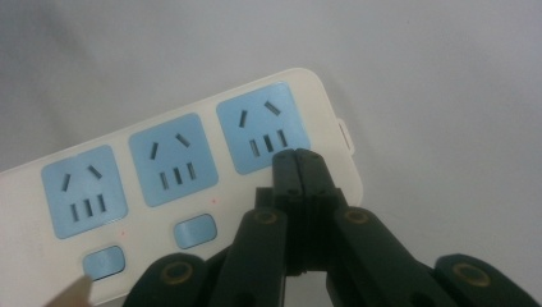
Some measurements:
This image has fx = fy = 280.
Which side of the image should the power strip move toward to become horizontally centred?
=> right
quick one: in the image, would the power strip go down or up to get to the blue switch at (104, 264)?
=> down
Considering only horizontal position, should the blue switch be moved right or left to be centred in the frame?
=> right
